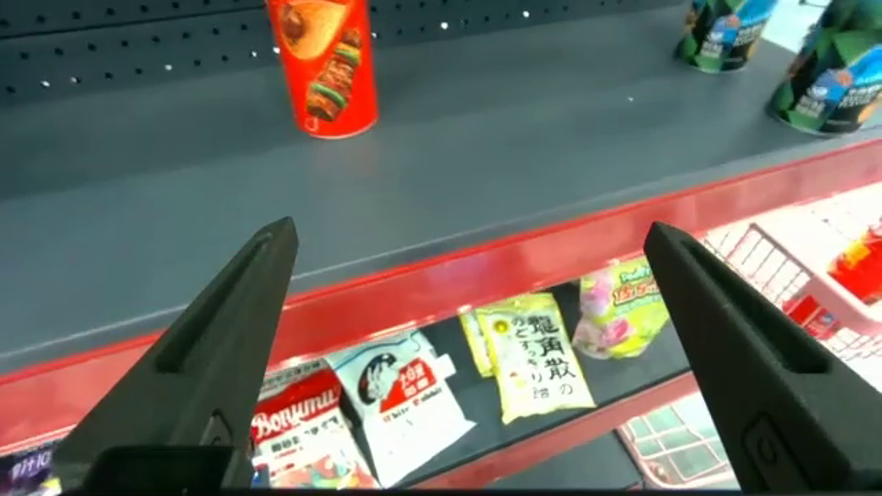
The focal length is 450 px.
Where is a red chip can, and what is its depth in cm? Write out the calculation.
Location: (324, 62)
Opposite edges: (284, 71), (373, 62)
Size in pixels = √((373 - 284)² + (71 - 62)²) = 89 px
Physical size ≈ 6.3 cm
Depth = focal length · physical size / size in pixels = 450 · 6.3 / 89 = 31.9 cm
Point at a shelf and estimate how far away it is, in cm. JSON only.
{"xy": [524, 152], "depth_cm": 33.2}
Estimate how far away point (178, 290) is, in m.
0.245
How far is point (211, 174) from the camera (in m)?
0.321
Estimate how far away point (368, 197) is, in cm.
29.9
